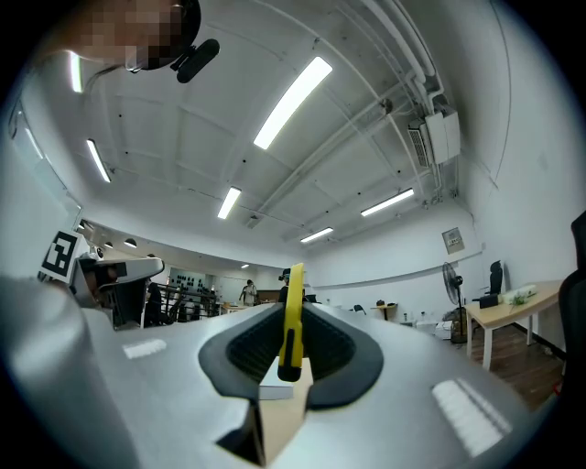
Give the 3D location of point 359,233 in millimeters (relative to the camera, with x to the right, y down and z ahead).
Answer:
(2312, -34, 4566)

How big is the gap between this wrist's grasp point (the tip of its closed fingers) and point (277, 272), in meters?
6.704

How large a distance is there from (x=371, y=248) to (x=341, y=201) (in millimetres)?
1914

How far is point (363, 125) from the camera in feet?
5.850

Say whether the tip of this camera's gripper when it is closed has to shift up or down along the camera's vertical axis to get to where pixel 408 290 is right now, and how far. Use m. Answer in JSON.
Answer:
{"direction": "down", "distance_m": 1.517}

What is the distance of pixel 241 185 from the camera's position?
10.759 feet

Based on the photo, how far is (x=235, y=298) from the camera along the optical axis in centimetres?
572.5

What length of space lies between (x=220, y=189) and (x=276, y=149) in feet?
6.297

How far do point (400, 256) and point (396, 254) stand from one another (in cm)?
15.8

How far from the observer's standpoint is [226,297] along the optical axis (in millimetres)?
5559

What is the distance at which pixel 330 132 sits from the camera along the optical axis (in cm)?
202.3

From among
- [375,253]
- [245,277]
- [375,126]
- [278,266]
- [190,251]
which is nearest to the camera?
[375,126]

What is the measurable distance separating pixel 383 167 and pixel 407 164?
0.584m

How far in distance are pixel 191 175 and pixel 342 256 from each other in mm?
5341

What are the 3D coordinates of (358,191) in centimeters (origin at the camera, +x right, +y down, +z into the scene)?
(164.1, -106.5, 321.5)

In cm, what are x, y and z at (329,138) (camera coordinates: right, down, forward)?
(60.0, -160.1, 201.1)

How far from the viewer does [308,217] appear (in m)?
4.354

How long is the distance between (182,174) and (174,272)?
5740mm

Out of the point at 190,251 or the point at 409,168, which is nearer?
the point at 409,168

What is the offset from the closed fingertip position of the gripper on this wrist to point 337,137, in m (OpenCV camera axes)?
(0.769, -1.722, 1.944)

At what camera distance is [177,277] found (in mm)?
5799

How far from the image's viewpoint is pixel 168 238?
302.5 cm

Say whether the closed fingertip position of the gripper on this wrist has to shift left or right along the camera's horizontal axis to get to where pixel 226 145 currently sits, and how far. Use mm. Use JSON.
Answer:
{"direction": "left", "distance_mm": 1304}

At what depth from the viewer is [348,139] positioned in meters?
2.004

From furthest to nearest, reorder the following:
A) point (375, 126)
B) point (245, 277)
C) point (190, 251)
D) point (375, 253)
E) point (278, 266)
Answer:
point (245, 277)
point (278, 266)
point (375, 253)
point (190, 251)
point (375, 126)

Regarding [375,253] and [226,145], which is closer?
[226,145]

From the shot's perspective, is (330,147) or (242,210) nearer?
(330,147)
